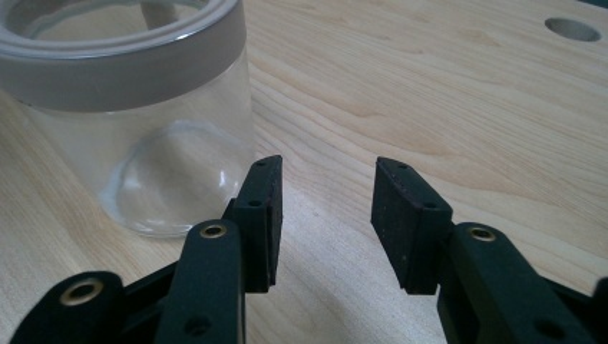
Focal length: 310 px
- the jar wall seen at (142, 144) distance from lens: 10 centimetres
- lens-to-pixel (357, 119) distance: 20 centimetres
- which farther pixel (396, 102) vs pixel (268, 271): pixel (396, 102)
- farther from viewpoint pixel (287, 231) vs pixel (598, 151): pixel (598, 151)
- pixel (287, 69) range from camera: 24 centimetres
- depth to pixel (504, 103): 22 centimetres
